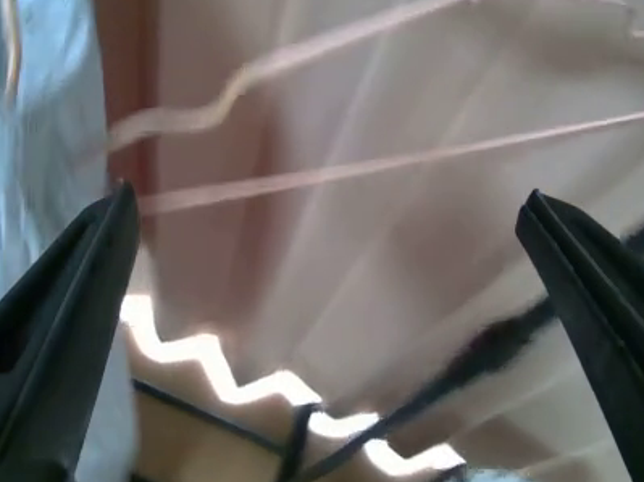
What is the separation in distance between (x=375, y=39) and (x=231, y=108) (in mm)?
194

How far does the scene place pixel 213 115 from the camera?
24.32 inches

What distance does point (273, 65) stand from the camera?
54.2 centimetres

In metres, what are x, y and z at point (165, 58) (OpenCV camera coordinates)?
(-0.175, -0.205, 0.571)

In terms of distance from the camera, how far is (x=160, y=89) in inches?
23.90

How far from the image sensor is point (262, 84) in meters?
0.565

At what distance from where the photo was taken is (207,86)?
0.586 m

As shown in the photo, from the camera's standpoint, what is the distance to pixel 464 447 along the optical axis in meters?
1.014

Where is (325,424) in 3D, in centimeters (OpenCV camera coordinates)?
(0.7, 40.0, 114.2)

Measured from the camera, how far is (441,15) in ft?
1.511

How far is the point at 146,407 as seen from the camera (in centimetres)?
105.7

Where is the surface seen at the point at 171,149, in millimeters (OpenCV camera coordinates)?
(-200, -123, 683)

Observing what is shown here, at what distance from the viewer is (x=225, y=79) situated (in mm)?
572
